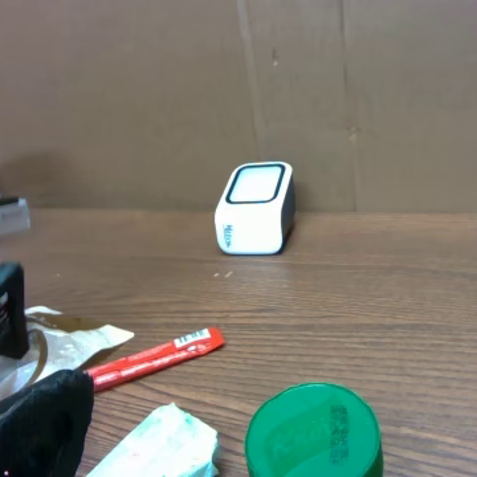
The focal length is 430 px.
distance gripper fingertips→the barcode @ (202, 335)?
33.8 cm
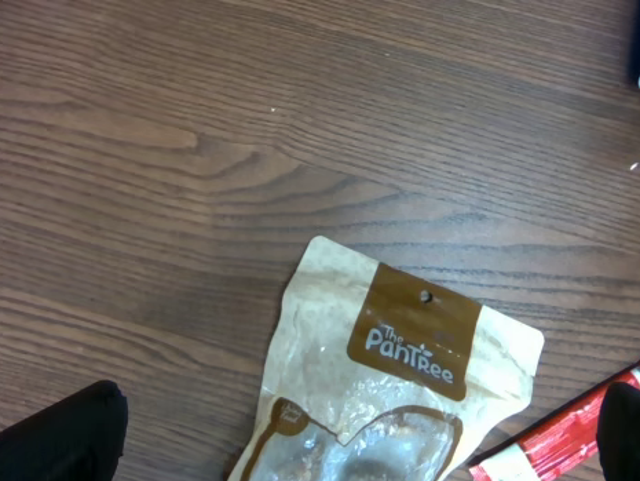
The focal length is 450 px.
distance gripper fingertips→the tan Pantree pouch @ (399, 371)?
15.5 cm
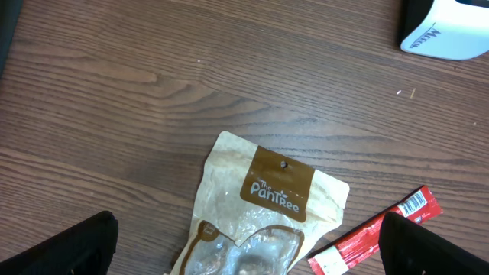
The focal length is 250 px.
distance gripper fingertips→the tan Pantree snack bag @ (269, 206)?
15.5 cm
